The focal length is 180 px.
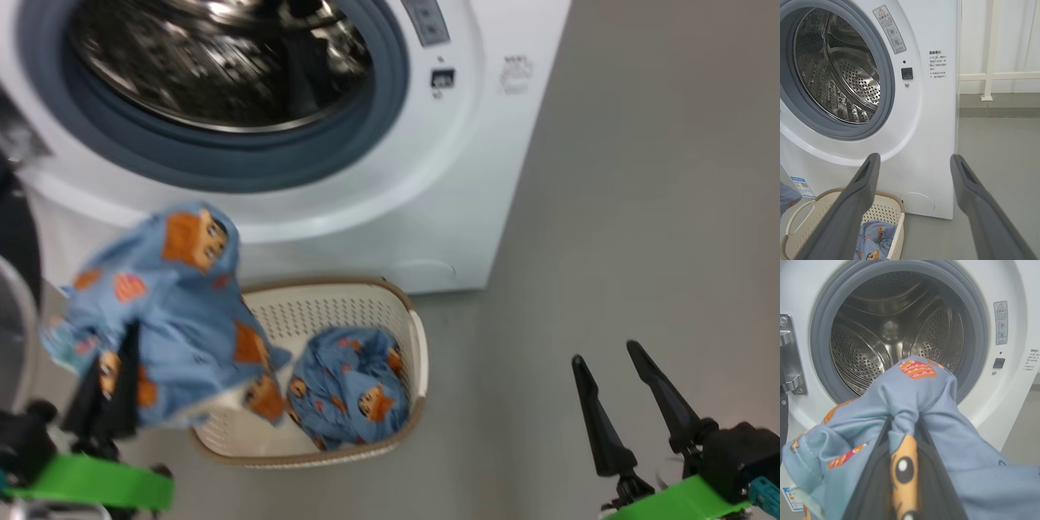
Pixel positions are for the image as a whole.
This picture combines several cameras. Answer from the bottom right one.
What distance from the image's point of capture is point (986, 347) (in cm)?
34.3

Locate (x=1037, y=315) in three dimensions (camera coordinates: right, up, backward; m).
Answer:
(0.230, 0.134, -0.315)

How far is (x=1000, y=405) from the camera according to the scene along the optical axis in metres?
0.408

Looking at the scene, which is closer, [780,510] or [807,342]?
[807,342]

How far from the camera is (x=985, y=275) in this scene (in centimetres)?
27.5

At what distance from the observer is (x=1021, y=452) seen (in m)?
0.779

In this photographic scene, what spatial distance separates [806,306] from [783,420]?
17.4cm

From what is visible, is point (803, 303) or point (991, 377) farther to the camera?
point (991, 377)

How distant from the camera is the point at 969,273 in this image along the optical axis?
0.270 m

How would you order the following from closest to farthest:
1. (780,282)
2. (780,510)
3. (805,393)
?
(780,282)
(805,393)
(780,510)

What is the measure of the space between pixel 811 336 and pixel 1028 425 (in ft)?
3.498

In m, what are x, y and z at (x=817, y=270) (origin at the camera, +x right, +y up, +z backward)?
(-0.126, 0.161, -0.231)

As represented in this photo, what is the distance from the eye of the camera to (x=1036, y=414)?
105.6cm

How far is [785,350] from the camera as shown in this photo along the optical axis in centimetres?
26.2

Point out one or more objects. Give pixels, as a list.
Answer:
- clothes (927, 411)

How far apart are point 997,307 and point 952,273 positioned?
0.105m

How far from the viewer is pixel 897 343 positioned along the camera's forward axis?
2.020 feet

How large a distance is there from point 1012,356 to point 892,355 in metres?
0.391
